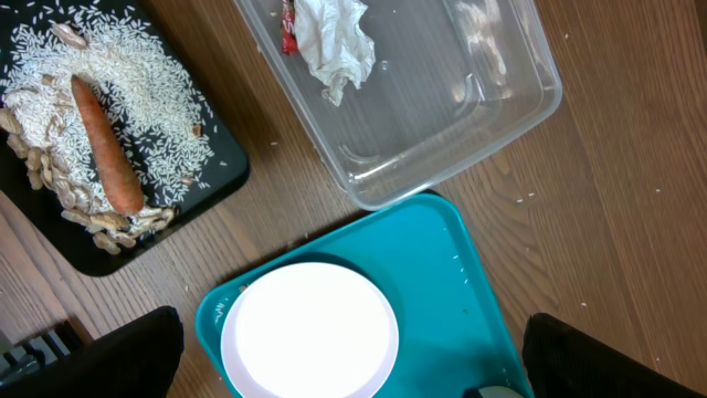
[INFO] front-most of pixel x=411, y=166, pixel x=175, y=367: Pixel x=175, y=367
[INFO] distance between pixel x=582, y=341 and pixel x=175, y=367: 9.9 centimeters
[INFO] pixel x=315, y=272 distance from lens: 37.5 centimeters
